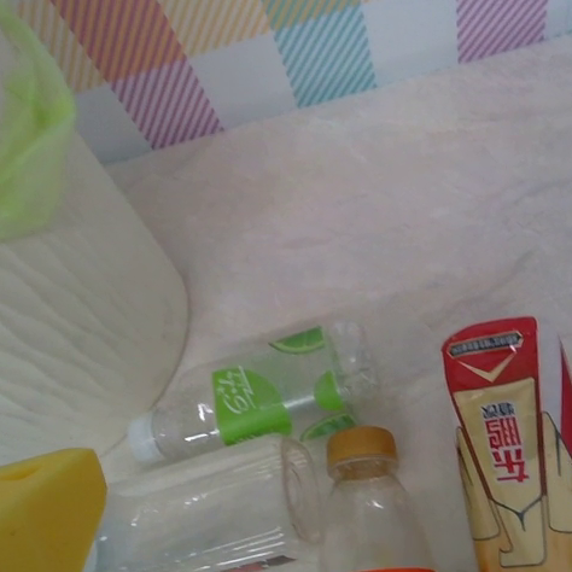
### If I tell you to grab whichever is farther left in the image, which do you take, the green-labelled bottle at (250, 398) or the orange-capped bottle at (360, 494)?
the green-labelled bottle

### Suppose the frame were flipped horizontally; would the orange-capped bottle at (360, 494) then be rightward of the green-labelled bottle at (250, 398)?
no

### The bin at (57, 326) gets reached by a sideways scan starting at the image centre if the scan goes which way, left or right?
left

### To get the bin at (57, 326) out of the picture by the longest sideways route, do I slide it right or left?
right

